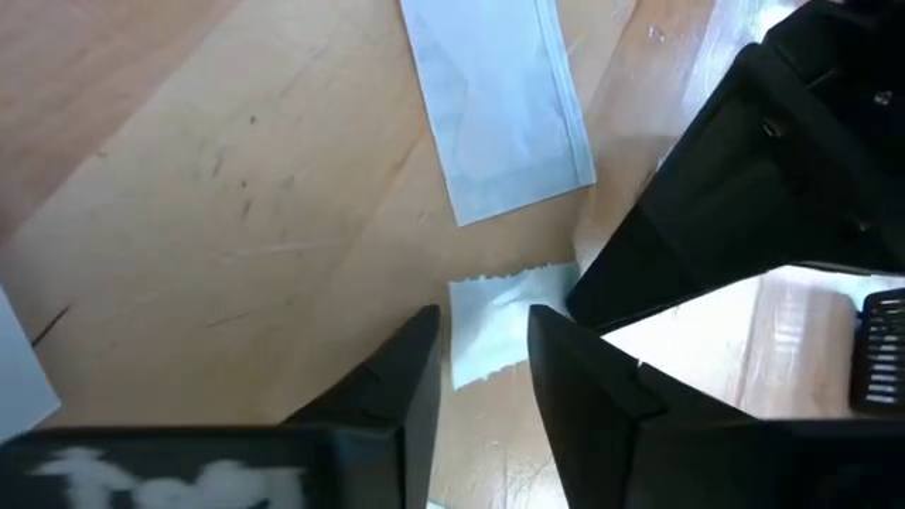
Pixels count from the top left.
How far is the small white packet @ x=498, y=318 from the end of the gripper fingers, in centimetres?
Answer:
That's about 1.3 cm.
